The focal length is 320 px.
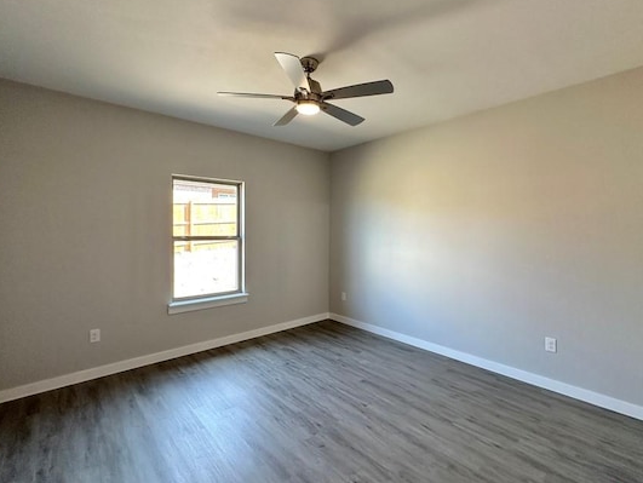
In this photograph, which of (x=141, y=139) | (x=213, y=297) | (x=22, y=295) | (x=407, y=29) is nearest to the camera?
(x=407, y=29)

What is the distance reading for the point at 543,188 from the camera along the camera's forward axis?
9.21 feet

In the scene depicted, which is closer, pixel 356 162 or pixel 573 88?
pixel 573 88

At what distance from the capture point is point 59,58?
7.67 feet

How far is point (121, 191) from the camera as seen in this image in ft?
10.7

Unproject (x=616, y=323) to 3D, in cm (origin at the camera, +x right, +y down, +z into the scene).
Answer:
(230, 64, 244)

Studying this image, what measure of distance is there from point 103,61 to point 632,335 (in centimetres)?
442

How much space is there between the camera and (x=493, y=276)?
3.17 metres

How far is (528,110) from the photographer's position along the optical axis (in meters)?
2.87

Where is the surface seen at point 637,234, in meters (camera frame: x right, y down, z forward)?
(2.38, -0.06, 2.33)

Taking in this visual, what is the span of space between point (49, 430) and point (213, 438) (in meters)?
1.18

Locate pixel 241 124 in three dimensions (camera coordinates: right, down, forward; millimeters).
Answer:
(-913, -1357, 3717)

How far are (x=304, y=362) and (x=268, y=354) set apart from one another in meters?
0.49

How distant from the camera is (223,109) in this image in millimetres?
3270

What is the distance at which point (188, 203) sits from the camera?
3803mm

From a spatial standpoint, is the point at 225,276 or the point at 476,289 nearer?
the point at 476,289

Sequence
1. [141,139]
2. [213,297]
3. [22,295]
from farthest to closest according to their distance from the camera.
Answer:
1. [213,297]
2. [141,139]
3. [22,295]

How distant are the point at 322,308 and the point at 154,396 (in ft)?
8.81

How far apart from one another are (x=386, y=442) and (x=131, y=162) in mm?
3384

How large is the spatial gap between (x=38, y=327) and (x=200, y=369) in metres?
1.41

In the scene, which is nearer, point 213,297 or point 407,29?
point 407,29

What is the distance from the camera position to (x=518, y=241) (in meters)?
2.98

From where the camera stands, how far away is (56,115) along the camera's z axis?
291 cm
